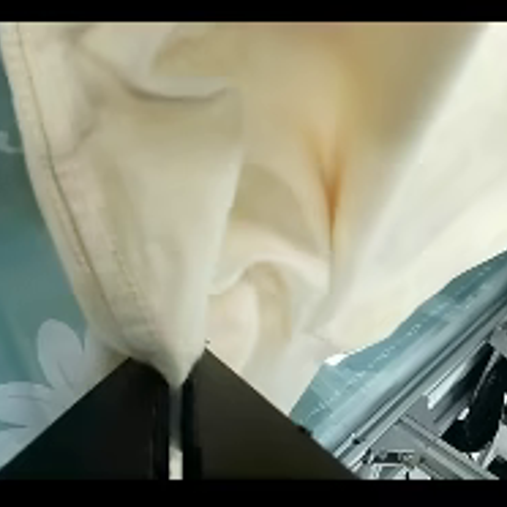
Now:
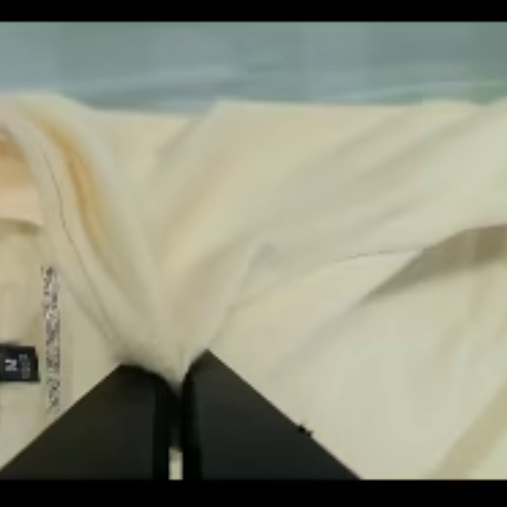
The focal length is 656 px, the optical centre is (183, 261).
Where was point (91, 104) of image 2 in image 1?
out of view
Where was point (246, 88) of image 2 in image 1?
out of view
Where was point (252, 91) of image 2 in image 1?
out of view
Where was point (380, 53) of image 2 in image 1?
out of view
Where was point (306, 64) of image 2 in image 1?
out of view
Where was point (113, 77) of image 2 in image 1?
out of view
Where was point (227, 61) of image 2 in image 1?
out of view
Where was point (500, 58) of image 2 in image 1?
out of view
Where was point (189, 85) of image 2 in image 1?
out of view
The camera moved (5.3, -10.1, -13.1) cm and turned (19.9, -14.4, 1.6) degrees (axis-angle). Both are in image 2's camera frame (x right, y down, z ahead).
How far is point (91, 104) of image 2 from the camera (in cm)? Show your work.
Match in image 1: out of view, so can't triangulate
Estimated depth ≈ 25.6 cm
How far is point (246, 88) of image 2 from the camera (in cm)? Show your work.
Match in image 1: out of view, so can't triangulate
Estimated depth ≈ 29.2 cm
